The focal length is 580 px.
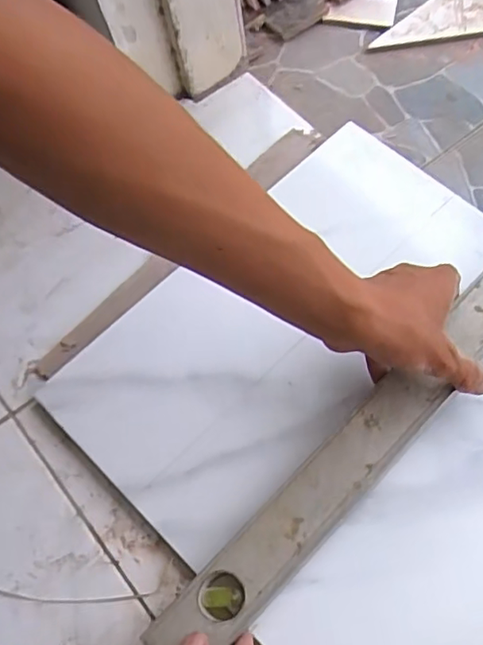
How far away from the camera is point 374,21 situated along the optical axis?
2.522 feet

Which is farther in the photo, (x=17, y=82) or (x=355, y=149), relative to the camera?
(x=355, y=149)

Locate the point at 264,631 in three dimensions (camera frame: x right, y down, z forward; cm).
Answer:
(1.7, 22.2, 39.8)

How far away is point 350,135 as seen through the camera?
1.866ft

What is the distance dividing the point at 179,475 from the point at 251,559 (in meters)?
0.093

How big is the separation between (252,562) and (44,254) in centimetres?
35.4

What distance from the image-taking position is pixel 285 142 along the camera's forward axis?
1.964ft

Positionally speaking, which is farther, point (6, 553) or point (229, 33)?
point (229, 33)

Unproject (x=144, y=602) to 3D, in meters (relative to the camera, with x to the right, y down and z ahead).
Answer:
(-0.074, 0.212, 0.430)

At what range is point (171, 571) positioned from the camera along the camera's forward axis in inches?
17.08

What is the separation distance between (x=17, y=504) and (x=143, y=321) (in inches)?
7.13

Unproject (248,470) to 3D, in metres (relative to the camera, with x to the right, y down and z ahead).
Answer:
(0.006, 0.117, 0.450)

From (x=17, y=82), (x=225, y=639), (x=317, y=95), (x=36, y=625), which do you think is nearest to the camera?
(x=17, y=82)

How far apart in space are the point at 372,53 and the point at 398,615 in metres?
0.658

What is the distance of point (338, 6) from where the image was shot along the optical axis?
0.774 m

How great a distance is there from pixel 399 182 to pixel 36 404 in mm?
381

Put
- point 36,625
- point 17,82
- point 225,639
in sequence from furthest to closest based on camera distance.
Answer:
point 36,625
point 225,639
point 17,82

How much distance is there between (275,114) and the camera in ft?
2.024

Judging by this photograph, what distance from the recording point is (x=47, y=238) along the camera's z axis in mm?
588

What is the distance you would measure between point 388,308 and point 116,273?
287mm

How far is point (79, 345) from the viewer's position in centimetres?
52.5

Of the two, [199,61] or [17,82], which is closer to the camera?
[17,82]

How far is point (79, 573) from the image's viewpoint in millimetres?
445
